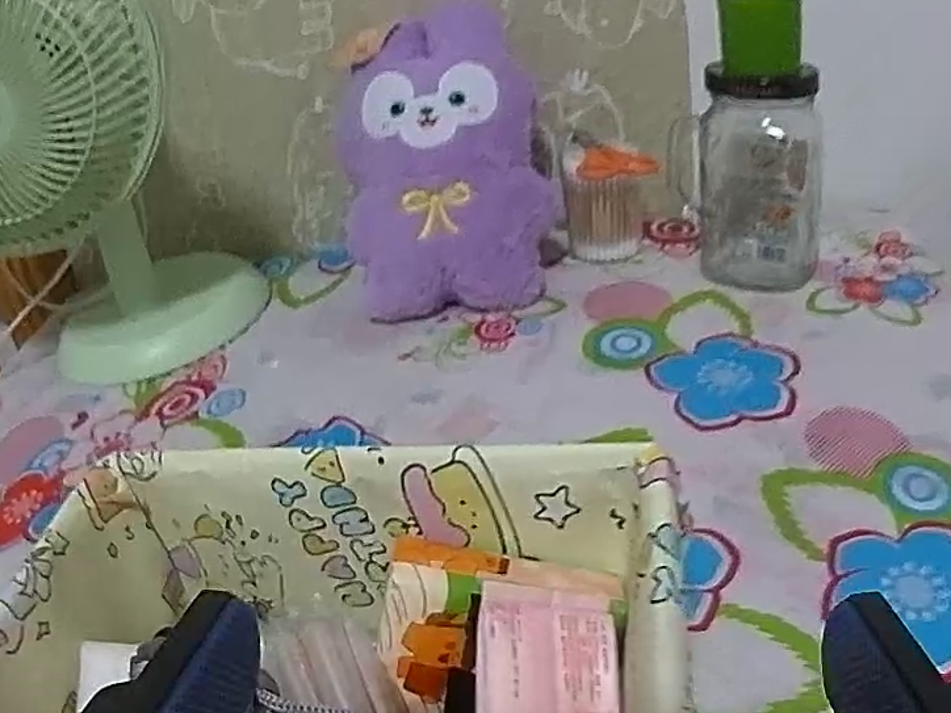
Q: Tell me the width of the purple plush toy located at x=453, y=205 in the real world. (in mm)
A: Approximately 127 mm.
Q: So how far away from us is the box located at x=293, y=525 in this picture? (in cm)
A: Approximately 26.2 cm.
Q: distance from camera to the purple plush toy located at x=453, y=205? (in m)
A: Roughly 0.506 m.
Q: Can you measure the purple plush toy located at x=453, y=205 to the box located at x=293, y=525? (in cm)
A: Roughly 29.5 cm.
